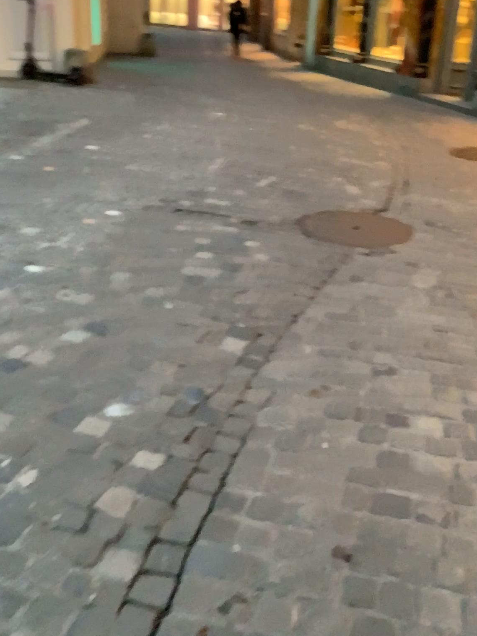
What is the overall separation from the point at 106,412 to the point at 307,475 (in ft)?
2.29

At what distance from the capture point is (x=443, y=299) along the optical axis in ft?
10.5

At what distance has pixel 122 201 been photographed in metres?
4.46

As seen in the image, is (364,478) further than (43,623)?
Yes

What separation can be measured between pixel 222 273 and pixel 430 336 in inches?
43.3

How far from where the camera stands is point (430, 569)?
5.42ft

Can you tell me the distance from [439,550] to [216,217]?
2.90m

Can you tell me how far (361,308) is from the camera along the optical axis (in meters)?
3.09

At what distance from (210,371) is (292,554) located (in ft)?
3.05

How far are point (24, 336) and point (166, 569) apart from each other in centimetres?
132

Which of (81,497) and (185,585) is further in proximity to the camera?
(81,497)

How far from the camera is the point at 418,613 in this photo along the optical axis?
60.5 inches

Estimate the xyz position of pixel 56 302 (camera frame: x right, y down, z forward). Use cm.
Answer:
(-80, -7, 298)

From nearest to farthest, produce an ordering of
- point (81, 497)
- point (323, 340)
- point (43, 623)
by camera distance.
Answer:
1. point (43, 623)
2. point (81, 497)
3. point (323, 340)

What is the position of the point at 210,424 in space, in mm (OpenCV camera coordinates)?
(-92, 349, 2218)

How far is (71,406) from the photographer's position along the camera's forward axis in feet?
7.40

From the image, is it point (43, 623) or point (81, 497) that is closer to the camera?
point (43, 623)

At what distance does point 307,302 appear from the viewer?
10.3ft

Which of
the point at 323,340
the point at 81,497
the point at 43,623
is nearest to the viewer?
the point at 43,623

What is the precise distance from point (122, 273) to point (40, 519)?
170 cm

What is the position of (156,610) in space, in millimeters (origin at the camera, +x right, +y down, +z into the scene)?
(-183, 656, 1550)

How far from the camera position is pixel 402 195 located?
4929mm

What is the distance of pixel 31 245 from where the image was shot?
11.9 feet
